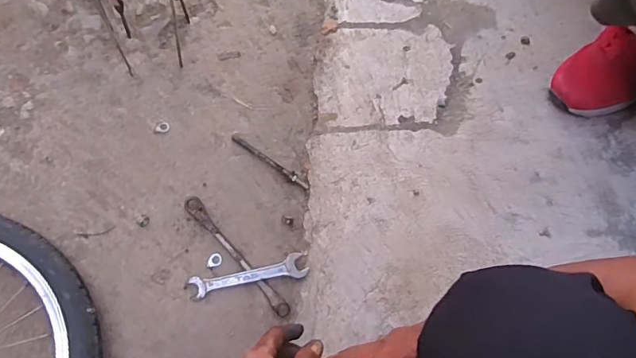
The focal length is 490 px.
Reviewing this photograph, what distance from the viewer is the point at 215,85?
816 mm

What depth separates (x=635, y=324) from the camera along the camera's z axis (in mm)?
321

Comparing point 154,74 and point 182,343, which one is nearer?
point 182,343

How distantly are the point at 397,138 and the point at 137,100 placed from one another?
42.6 centimetres

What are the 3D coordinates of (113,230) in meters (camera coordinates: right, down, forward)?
(-0.312, 0.078, 0.743)

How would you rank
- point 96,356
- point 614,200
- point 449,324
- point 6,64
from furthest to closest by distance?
1. point 6,64
2. point 614,200
3. point 96,356
4. point 449,324

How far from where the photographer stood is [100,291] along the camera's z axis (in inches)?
28.38

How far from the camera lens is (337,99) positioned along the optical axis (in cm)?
80.9

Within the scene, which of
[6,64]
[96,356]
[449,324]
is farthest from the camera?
[6,64]

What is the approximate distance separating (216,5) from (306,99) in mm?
239

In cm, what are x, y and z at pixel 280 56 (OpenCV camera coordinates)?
(-6.4, -21.0, 83.9)

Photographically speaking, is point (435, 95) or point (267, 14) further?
point (267, 14)

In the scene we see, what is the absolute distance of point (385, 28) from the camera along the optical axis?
82.4 centimetres

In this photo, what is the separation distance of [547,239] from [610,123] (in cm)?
20.3

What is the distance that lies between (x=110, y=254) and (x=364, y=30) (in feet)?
1.786

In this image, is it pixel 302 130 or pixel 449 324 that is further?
pixel 302 130

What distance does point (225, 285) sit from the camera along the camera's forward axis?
729mm

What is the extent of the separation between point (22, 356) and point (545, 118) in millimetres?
833

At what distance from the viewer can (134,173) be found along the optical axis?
76.8 cm

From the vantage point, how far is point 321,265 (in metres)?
0.738

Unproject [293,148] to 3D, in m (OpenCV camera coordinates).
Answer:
(-0.040, -0.050, 0.798)

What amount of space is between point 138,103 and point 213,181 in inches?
7.18

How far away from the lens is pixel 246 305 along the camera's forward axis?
2.403 ft
